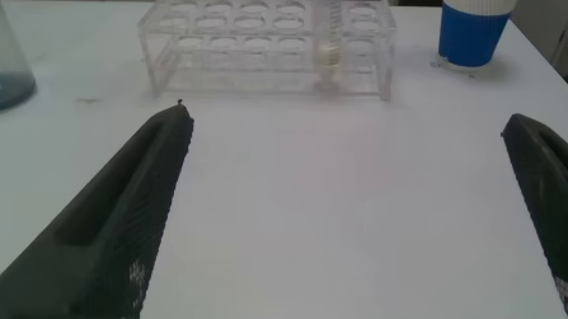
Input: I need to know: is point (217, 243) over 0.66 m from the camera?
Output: nope
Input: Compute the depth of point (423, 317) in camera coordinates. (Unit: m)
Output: 0.240 m
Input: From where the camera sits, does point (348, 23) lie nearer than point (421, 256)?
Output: nope
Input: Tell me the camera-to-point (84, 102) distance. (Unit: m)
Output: 0.421 m
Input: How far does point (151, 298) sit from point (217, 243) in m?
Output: 0.052 m
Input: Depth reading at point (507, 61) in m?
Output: 0.456 m
